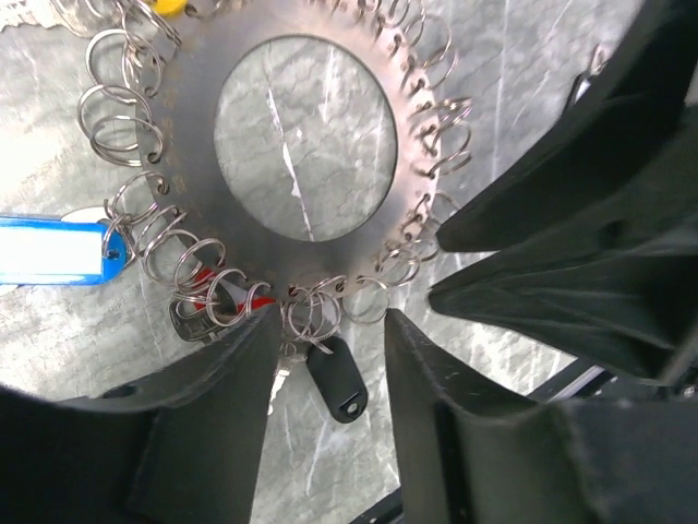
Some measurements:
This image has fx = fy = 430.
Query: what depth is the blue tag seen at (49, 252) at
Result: ~14.3 centimetres.
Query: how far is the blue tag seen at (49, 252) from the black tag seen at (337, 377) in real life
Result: ~12.7 centimetres.
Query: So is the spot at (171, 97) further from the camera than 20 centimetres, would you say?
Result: Nope.
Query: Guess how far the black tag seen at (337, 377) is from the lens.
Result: ~20.3 centimetres.
